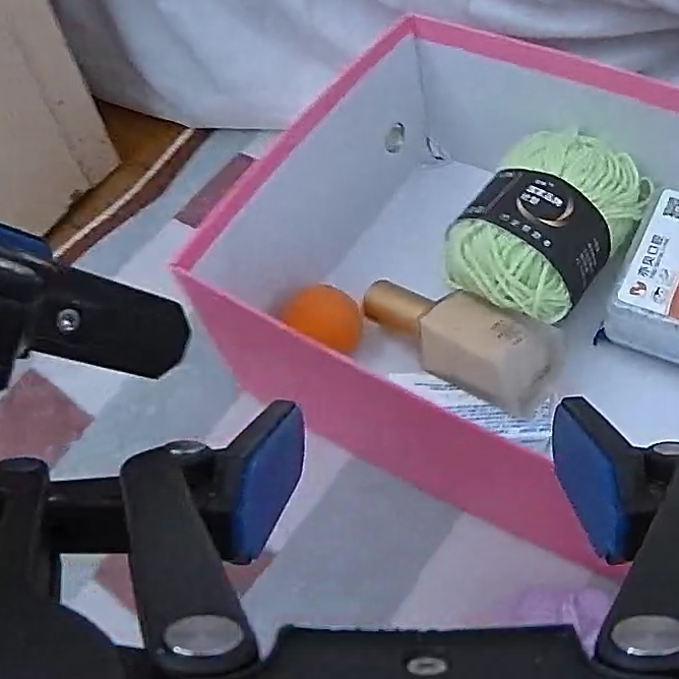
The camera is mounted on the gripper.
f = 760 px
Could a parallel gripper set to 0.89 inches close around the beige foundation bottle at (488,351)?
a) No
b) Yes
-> a
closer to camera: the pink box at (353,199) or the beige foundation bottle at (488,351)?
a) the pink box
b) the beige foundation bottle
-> b
